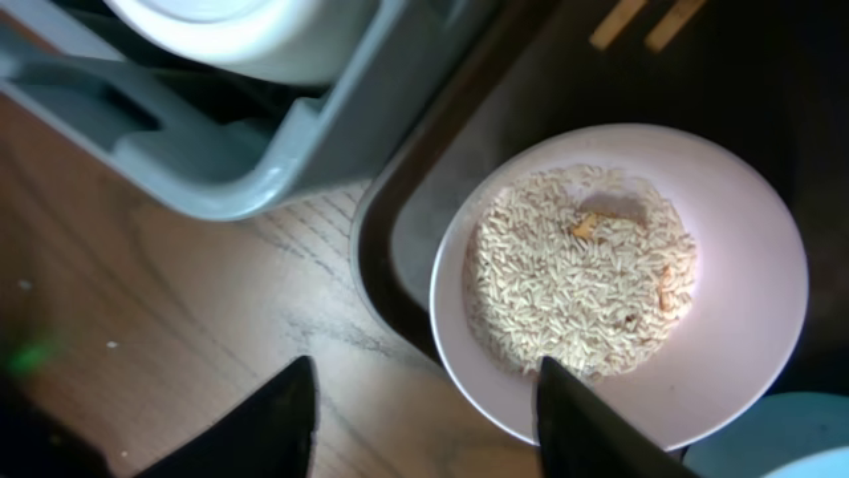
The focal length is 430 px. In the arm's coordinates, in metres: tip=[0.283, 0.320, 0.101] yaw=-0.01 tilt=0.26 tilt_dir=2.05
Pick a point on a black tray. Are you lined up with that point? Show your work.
Black tray: at (537, 86)
Spot straight below the gripper: (441, 302)
Offset right in the picture ≈ 0.034 m
Offset up in the picture ≈ 0.078 m
Picture right, in the arm's axes = (cos(yaw), sin(yaw)) = (cos(-0.01), sin(-0.01)) = (1.000, -0.010)
Picture up, in the arm's axes = (-sin(yaw), cos(yaw)) = (0.010, 1.000)
Move = offset right * picture right + offset up * picture up = 0.034 * (1.000, -0.010) + 0.078 * (0.010, 1.000) = (0.035, 0.078) m
Target = tip + move = (0.283, 0.320) + (0.035, 0.078) = (0.318, 0.398) m
Distance to move = sqrt(0.035^2 + 0.078^2) = 0.085 m
Lined up (within 0.02 m)? 0.085 >= 0.02, so no
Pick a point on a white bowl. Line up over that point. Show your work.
White bowl: at (720, 359)
Spot straight below the gripper: (441, 302)
Offset right in the picture ≈ 0.102 m
Offset up in the picture ≈ -0.021 m
Picture right, in the arm's axes = (cos(yaw), sin(yaw)) = (cos(-0.01), sin(-0.01)) = (1.000, -0.010)
Picture up, in the arm's axes = (-sin(yaw), cos(yaw)) = (0.010, 1.000)
Move = offset right * picture right + offset up * picture up = 0.102 * (1.000, -0.010) + (-0.021) * (0.010, 1.000) = (0.102, -0.022) m
Target = tip + move = (0.283, 0.320) + (0.102, -0.022) = (0.385, 0.298) m
Distance to move = sqrt(0.102^2 + (-0.022)^2) = 0.104 m
Already lined up (within 0.02 m)? 0.104 >= 0.02, so no
